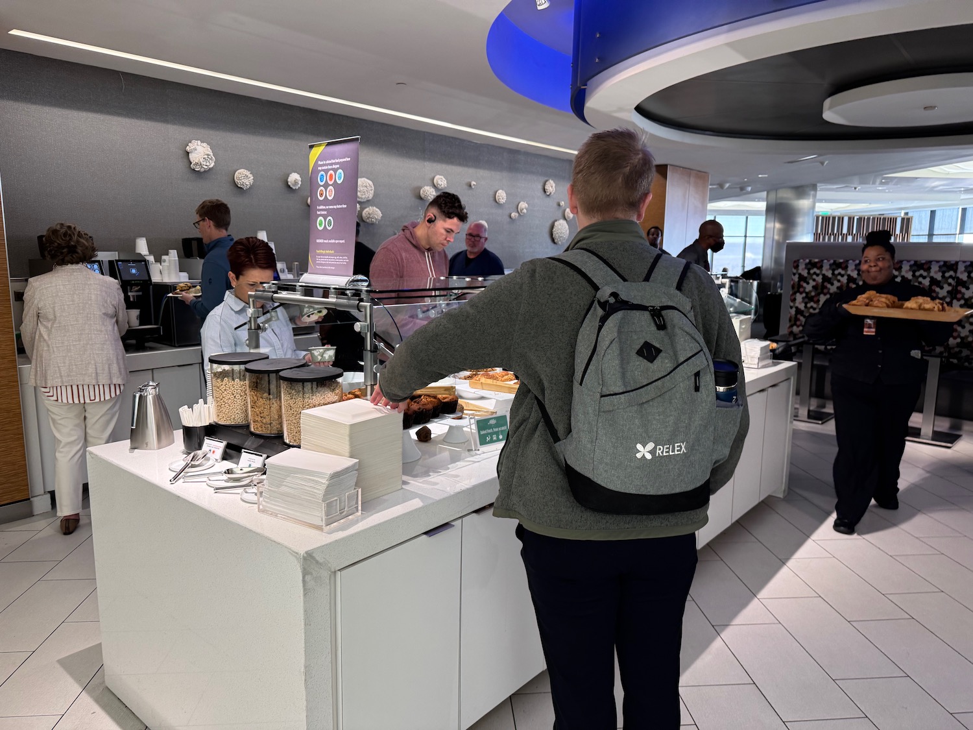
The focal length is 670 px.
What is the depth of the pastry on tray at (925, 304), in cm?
364.6
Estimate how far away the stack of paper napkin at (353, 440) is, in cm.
174.6
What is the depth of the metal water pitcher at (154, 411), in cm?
216.2
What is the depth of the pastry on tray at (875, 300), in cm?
373.0
